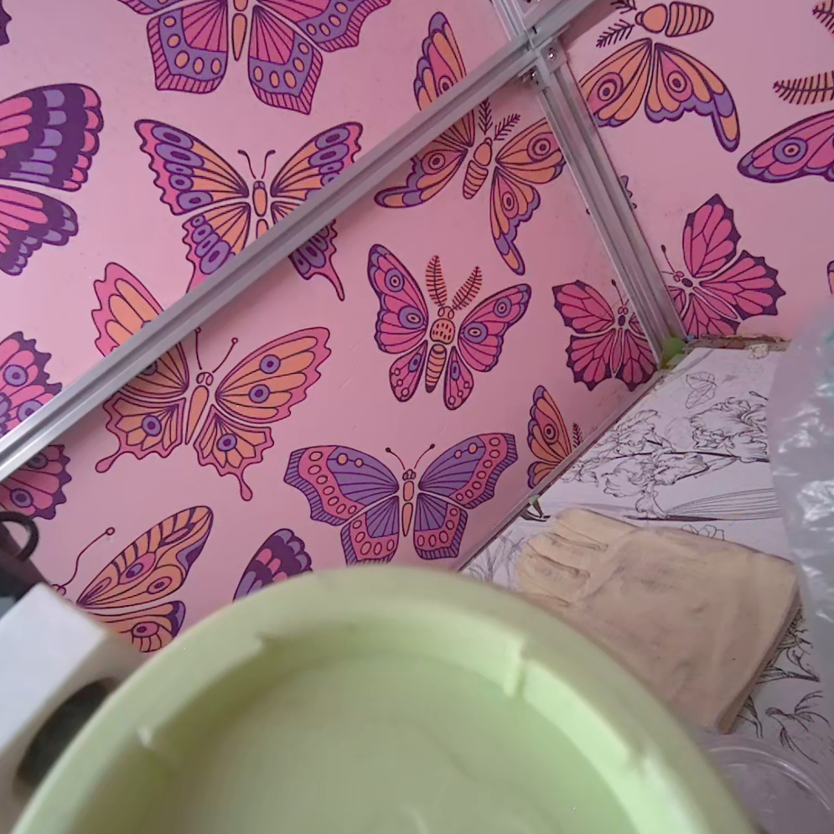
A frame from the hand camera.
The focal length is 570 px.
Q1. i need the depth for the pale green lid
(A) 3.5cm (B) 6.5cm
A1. (B)

